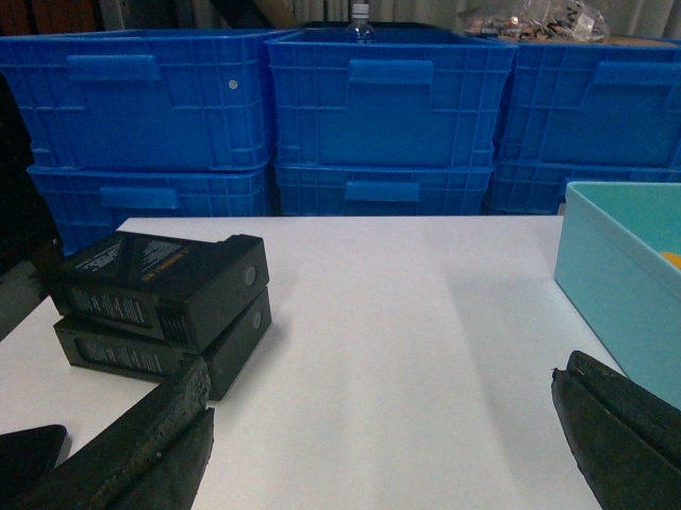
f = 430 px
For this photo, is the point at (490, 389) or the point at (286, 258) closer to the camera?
point at (490, 389)
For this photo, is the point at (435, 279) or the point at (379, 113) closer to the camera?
point at (435, 279)
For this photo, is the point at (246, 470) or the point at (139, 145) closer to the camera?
point at (246, 470)
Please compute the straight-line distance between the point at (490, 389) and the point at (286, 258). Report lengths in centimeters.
25.4
